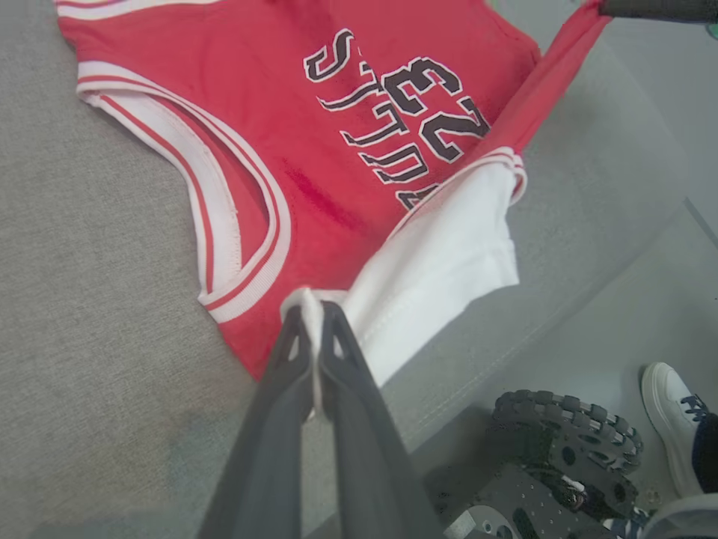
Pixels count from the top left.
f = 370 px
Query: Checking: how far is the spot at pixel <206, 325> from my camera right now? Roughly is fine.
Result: 18 centimeters.
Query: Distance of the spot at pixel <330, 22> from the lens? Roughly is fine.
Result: 27 centimeters.
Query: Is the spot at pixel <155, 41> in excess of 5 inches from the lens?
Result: Yes.
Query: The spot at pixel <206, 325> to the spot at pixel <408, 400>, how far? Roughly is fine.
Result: 13 centimeters.
